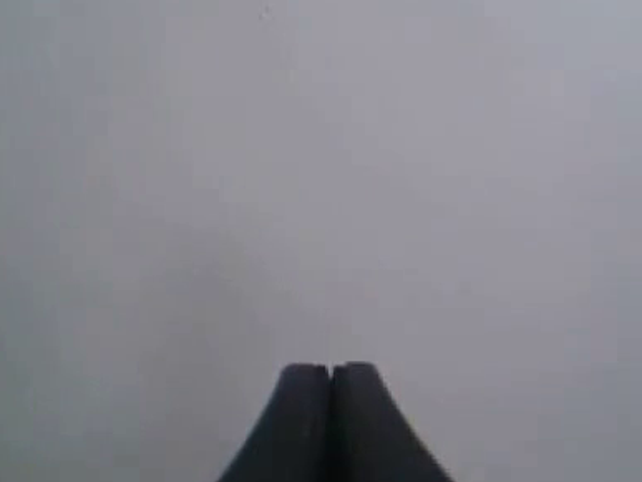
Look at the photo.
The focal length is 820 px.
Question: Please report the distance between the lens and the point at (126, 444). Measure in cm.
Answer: 73.6 cm

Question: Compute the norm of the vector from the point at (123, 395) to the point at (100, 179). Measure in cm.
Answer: 19.1 cm

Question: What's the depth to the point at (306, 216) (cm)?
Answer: 66.1 cm

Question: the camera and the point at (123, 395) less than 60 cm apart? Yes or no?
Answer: no

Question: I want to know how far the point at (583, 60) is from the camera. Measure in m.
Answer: 0.604 m

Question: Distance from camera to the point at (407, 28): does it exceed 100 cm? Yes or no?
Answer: no

